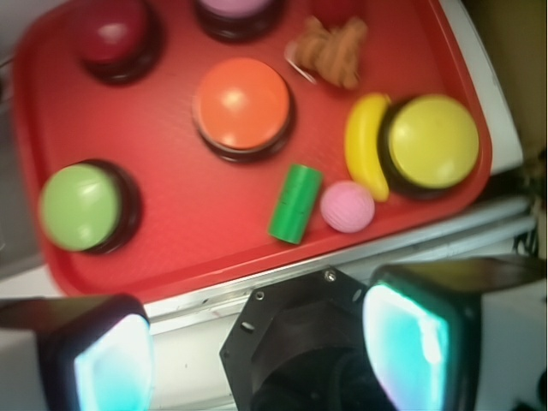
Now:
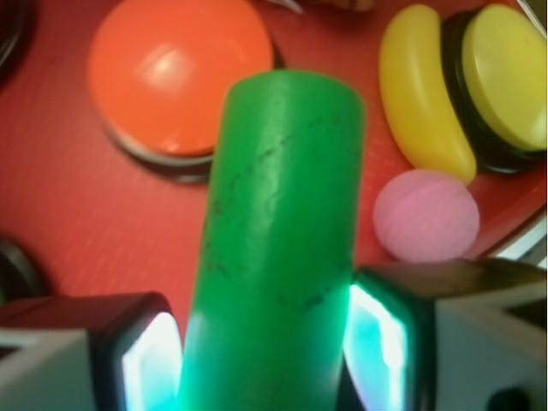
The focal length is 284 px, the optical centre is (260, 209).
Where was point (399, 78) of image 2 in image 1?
[353, 132]
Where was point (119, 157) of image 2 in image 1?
[197, 138]
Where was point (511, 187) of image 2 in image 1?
[411, 207]
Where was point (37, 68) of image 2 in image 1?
[160, 75]
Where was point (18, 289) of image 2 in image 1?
[129, 193]
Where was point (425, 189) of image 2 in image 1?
[348, 193]
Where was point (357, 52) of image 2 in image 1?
[340, 111]
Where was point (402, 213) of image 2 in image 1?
[333, 202]
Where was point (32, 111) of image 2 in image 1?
[152, 100]
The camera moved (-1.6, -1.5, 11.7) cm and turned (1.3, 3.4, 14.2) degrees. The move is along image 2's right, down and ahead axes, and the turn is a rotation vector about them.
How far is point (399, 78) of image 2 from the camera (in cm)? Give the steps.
In image 1: (353, 132)
Lens distortion: too large to triangulate
Estimated depth ≈ 12.4 cm
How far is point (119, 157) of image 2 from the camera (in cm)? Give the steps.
In image 1: (197, 138)
Lens distortion: small
Without the rotation = (197, 138) rotated by (-1.3, -3.4, -14.2) degrees = (165, 163)
Disparity in x = 165 − 119 = 46 px
Pixels from centre = 165 − 260 = -95 px
Depth = (focal length × move right − pixels from centre × move ahead) / disparity = (284 × (-1.6) − (-95) × 11.7) / 46 = (-454.4 − (-1111.5)) / 46 = 657.1 / 46 = 14.3 cm
